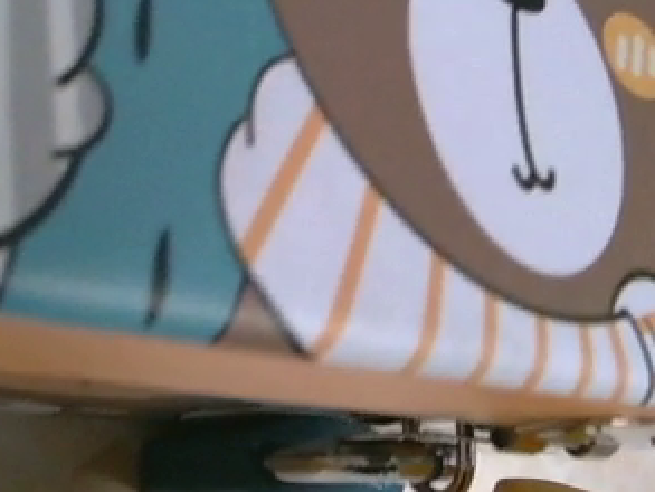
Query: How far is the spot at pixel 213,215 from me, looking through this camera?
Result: Roughly 1.8 inches.
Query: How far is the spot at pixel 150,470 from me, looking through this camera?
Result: Roughly 4.4 inches.
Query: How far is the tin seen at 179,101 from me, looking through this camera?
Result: Roughly 1.8 inches.
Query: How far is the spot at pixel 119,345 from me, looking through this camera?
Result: Roughly 1.7 inches.
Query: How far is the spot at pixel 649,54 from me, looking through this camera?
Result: Roughly 2.9 inches.
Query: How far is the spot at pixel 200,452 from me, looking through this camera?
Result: Roughly 4.0 inches.
